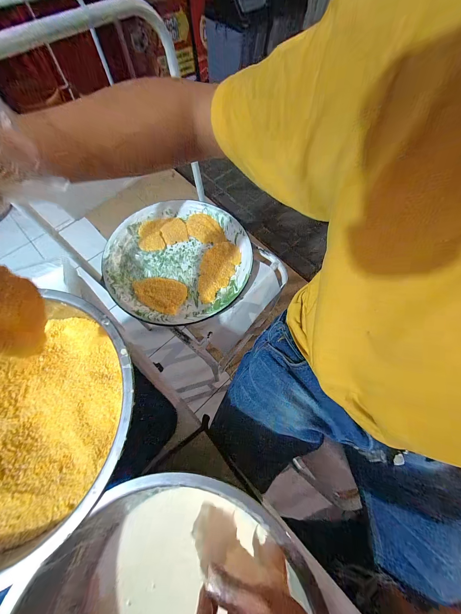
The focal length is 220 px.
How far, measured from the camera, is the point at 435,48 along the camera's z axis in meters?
0.101

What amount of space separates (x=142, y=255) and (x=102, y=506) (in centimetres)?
53.4

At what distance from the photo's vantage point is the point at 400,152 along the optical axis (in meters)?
0.131

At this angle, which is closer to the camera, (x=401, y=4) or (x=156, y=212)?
(x=401, y=4)

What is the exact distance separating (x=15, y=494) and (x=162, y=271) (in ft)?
1.553

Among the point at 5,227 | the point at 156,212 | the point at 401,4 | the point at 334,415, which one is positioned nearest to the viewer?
the point at 401,4

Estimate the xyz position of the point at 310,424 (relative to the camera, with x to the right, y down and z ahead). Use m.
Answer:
(0.135, 0.199, 0.374)

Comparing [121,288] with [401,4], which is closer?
[401,4]

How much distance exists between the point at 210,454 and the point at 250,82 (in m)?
0.507

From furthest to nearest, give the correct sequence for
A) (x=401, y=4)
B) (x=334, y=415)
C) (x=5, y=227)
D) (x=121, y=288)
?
(x=121, y=288) > (x=5, y=227) > (x=334, y=415) > (x=401, y=4)

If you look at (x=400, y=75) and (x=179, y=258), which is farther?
(x=179, y=258)

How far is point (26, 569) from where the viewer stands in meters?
0.239

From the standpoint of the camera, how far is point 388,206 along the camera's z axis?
0.499 ft

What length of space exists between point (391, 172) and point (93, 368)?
448mm

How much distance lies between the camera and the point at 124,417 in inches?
11.73

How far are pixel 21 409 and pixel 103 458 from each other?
7.15 inches

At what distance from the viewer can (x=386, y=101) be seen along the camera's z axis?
0.391 feet

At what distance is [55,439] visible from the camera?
35.8 centimetres

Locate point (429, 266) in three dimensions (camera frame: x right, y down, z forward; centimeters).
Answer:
(14.0, -2.9, 15.6)

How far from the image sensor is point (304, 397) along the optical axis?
0.386 meters

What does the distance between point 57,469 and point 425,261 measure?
0.515 m

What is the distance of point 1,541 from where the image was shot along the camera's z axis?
11.01 inches

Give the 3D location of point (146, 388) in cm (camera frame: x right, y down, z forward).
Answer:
(-16.3, 15.9, 43.0)
